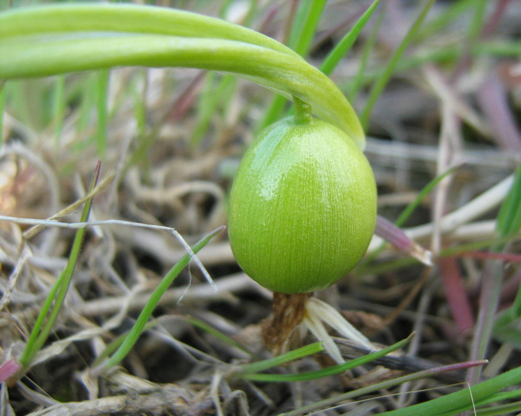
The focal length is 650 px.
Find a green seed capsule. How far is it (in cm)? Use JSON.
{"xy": [301, 206], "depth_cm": 4.9}
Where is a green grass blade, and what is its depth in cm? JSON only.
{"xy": [57, 290], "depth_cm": 5.5}
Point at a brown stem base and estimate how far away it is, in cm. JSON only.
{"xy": [284, 320], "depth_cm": 5.9}
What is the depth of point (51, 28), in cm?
4.3
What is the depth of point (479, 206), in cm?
7.4
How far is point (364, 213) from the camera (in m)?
0.051
